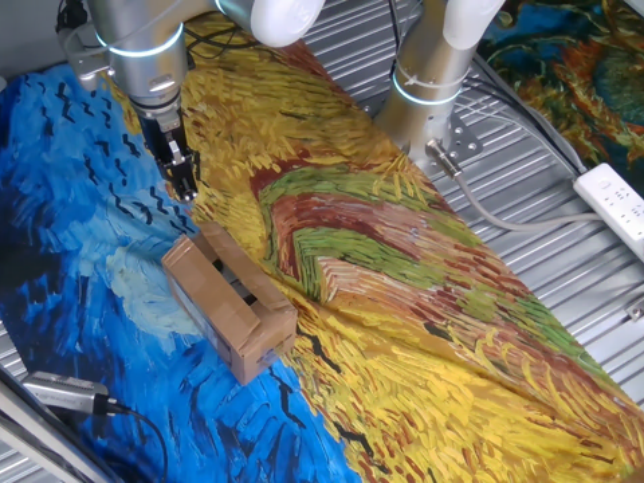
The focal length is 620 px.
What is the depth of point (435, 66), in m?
1.021
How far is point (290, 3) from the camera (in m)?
0.631
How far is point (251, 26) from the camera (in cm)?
65.3
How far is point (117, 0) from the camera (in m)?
0.632
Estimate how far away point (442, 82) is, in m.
1.050
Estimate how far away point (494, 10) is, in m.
0.941
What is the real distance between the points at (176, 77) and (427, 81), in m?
0.489
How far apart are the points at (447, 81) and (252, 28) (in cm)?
50.8
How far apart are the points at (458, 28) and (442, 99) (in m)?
0.171
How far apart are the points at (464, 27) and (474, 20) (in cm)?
1.6
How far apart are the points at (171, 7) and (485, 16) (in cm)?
51.7
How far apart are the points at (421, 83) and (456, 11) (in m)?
0.173
